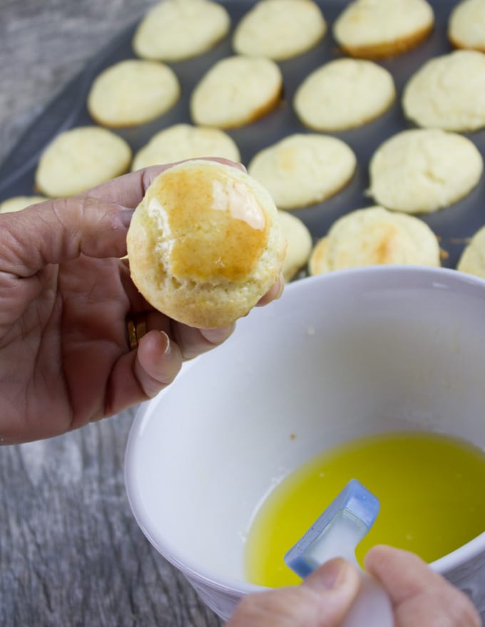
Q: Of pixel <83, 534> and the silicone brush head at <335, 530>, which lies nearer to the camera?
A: the silicone brush head at <335, 530>
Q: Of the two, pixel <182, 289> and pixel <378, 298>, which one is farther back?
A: pixel <378, 298>
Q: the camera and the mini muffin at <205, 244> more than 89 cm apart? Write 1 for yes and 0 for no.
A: 0
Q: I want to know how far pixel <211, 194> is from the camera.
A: 35.8 cm
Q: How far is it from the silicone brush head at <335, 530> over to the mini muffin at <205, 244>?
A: 8.9 cm
